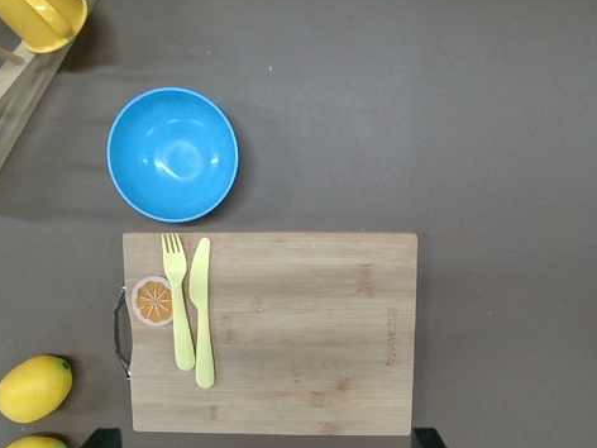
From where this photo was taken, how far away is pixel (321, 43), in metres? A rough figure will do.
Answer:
0.53 metres
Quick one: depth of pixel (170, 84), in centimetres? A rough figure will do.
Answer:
54 centimetres
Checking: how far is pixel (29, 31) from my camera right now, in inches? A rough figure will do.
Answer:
18 inches
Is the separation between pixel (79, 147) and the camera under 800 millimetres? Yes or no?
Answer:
Yes
